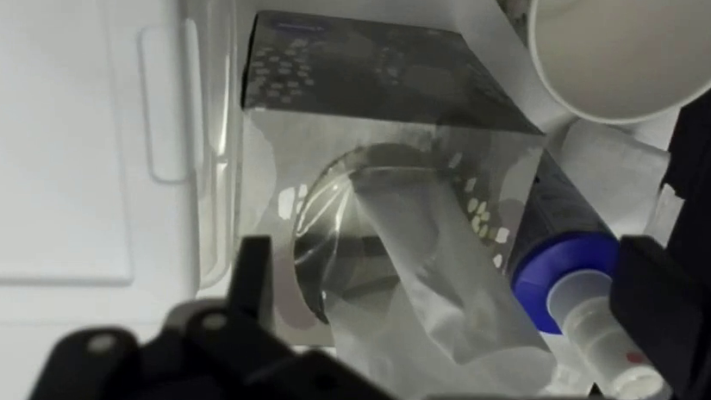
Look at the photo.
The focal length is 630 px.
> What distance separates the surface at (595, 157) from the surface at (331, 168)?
0.200 m
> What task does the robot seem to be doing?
Pulling a tissue from its box
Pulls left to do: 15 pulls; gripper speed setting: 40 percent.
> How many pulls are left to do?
15 pulls
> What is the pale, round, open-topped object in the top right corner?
A cup
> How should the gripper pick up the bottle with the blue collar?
Grip it firmly around its body and avoid pressing on the nozzle.
